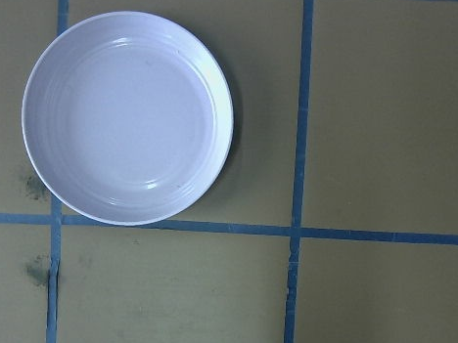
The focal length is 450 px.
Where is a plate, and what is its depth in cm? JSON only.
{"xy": [126, 117], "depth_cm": 44.5}
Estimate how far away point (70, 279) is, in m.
0.456
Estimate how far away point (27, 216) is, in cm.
45.3
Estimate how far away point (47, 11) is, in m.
0.444
